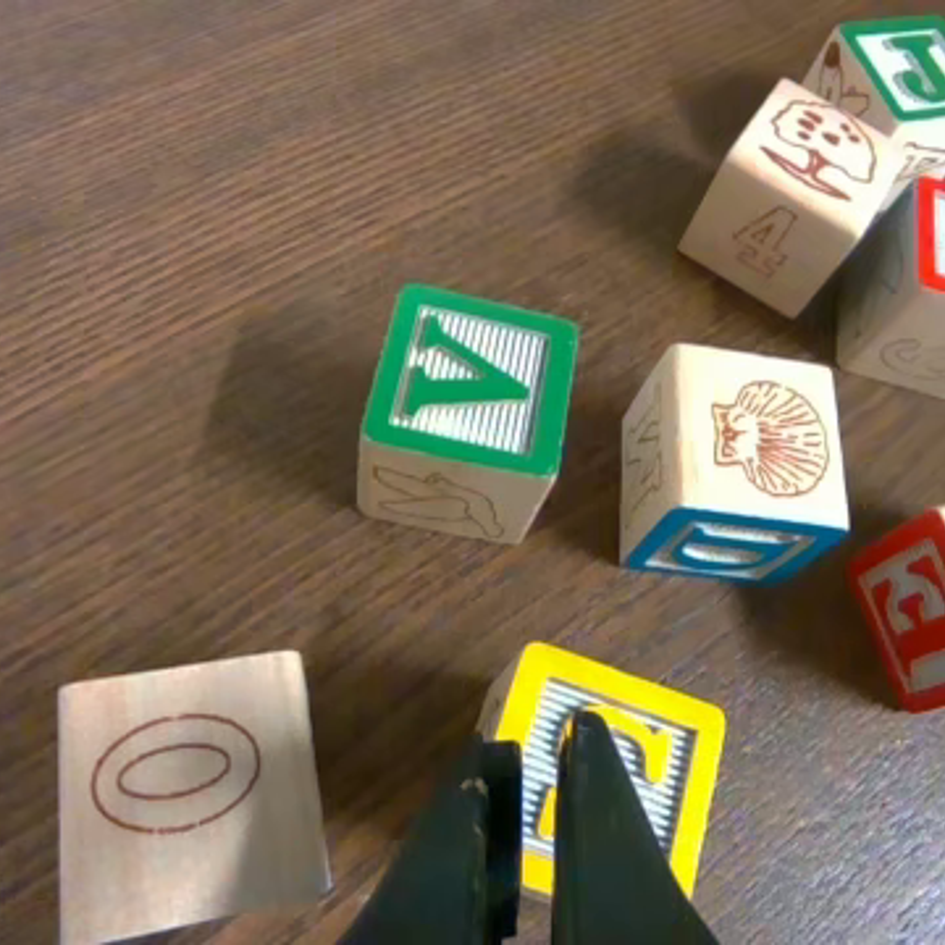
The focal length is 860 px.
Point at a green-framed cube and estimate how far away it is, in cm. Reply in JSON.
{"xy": [463, 408], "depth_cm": 13.3}
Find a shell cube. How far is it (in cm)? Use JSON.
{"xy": [733, 460], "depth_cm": 13.6}
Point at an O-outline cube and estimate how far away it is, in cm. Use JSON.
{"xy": [185, 783], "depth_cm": 10.4}
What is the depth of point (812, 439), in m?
0.140
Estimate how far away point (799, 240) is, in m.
0.171
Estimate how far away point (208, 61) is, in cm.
19.4
